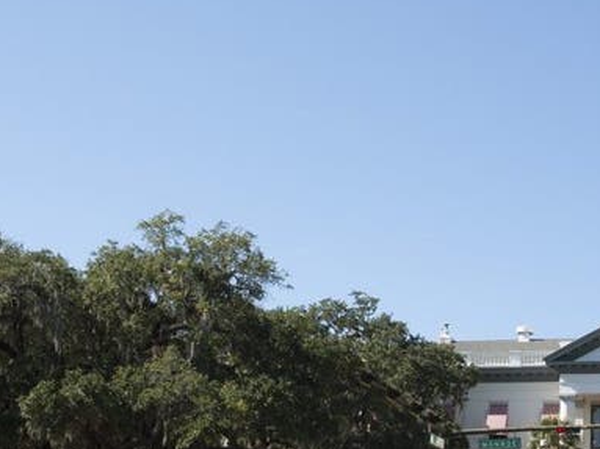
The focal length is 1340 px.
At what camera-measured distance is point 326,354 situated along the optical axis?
2360 inches

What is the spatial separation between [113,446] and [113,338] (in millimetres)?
4354

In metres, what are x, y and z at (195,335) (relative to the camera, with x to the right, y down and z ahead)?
(-4.18, 4.46, 54.00)

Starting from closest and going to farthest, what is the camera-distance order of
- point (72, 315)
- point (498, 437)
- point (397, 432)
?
point (498, 437), point (72, 315), point (397, 432)

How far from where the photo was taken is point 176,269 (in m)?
54.1

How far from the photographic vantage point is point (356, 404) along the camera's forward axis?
2652 inches

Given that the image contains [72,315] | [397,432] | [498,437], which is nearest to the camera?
[498,437]

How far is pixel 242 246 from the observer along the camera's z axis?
55665 millimetres

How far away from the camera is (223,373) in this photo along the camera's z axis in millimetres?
54498

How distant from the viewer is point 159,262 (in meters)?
54.0

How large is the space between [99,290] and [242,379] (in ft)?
21.8

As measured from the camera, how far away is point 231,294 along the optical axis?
55.0m

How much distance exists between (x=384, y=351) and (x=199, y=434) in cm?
2721

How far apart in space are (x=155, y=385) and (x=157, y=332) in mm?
4951

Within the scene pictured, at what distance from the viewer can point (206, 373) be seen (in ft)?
175

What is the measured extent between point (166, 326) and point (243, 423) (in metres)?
6.33

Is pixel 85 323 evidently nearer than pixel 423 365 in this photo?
Yes

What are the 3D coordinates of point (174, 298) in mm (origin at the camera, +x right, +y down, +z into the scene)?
(-5020, 2968, 54332)

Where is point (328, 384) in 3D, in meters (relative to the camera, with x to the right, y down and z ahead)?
(1.26, 7.06, 59.08)

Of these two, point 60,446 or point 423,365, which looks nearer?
point 60,446

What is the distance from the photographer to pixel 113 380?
50.6 metres

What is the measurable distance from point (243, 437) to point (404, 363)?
79.6 ft
